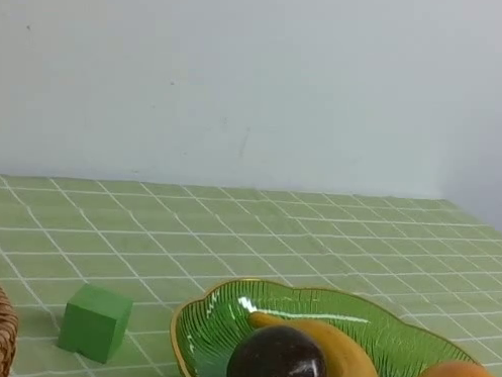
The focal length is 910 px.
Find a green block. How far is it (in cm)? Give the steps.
Location: (95, 319)
Edge pixels: (83, 354), (105, 289)
Size in pixels = √((105 - 83)² + (354 - 289)²) = 69 px
Real size ≈ 4.6 cm
Distance = focal length × real size / size in pixels = 910 × 4.6 / 69 = 60.7 cm
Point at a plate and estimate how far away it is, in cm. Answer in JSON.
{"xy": [392, 345], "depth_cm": 70.9}
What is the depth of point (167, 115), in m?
0.946
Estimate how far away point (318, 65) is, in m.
1.026
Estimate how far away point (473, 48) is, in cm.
115.5
